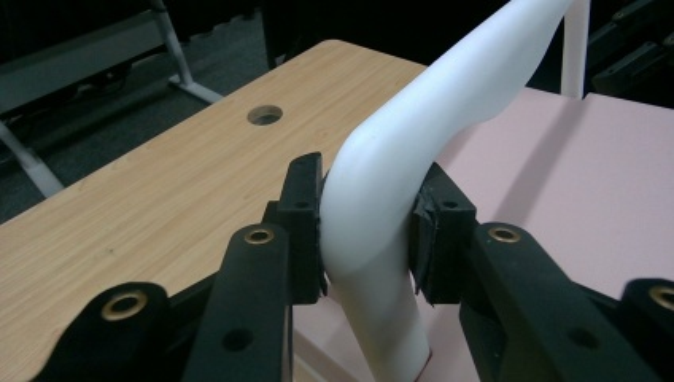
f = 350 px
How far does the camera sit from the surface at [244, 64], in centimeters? Maybe 200.7 centimeters.
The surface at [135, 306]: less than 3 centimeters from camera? No.
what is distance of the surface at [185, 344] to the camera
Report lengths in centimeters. It's 6.4 centimeters away.
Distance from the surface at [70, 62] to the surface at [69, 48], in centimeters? My estimate is 5.4 centimeters.
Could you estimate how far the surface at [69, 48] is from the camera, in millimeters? That's 1370 millimeters.
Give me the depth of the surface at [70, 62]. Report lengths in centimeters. Depth: 139.0 centimeters.
